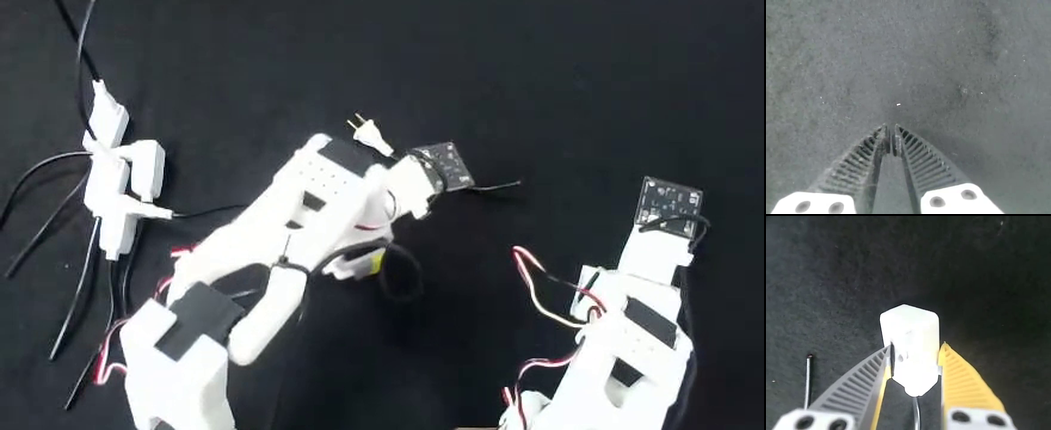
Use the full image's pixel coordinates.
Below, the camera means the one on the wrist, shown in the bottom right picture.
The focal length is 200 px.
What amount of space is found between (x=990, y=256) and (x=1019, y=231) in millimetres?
15

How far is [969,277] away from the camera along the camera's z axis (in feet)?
0.314

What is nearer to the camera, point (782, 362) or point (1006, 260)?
point (1006, 260)

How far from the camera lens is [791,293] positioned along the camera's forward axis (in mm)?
96

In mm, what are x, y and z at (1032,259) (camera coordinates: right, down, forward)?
(59, -28, 93)

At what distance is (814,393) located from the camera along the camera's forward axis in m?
0.129

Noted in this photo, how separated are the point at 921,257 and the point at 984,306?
41 millimetres

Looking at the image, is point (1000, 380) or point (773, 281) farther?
point (1000, 380)

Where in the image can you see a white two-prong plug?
(910, 343)

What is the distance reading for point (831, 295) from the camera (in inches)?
3.84

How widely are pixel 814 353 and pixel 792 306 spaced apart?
3.0 centimetres

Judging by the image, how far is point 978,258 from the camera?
9.2 centimetres

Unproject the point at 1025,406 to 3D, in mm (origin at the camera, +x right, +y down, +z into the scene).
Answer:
(86, 61, 144)

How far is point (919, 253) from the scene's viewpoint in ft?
0.294

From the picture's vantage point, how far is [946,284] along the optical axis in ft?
0.318

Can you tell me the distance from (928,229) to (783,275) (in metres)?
0.068

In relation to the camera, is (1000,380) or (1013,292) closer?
(1013,292)

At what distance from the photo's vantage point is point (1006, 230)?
86 mm
